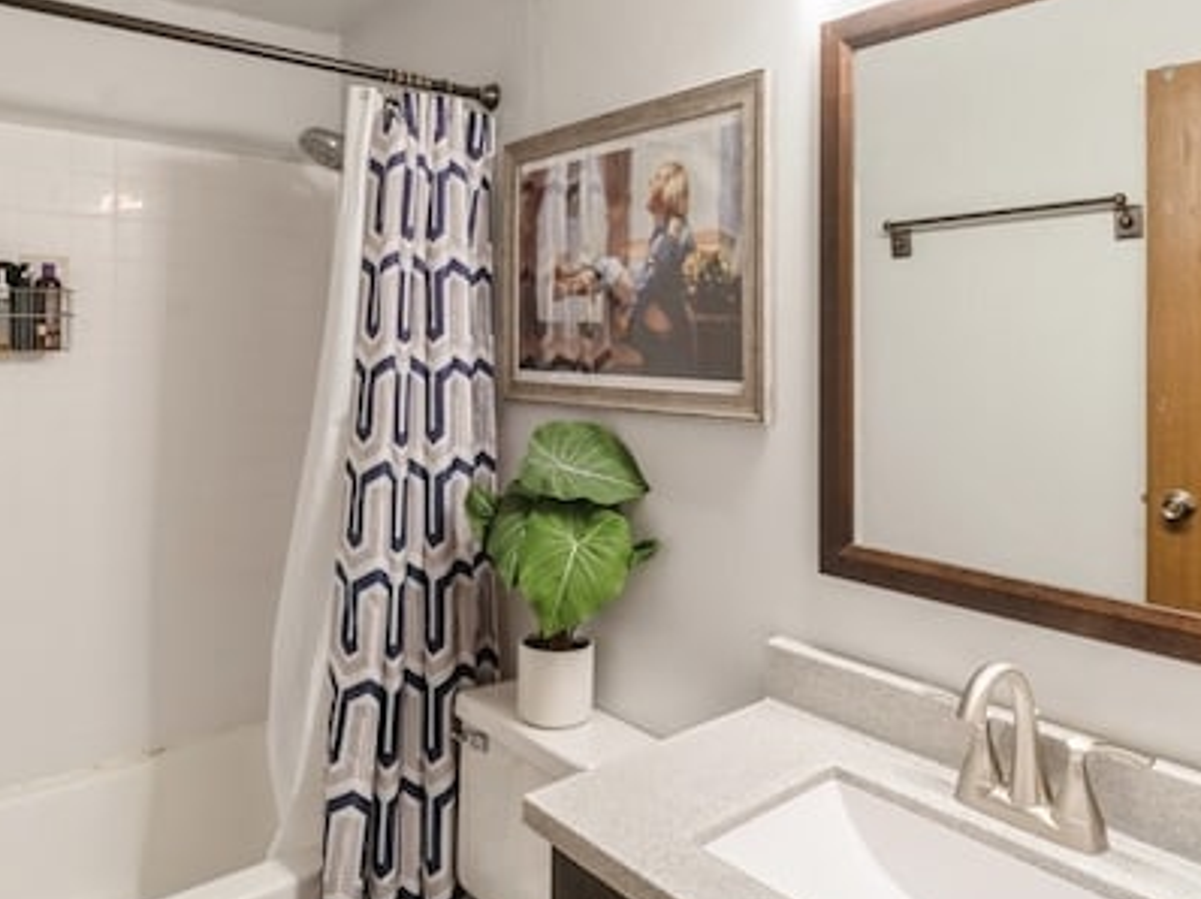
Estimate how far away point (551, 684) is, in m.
1.598
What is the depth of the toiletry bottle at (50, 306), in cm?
209.4
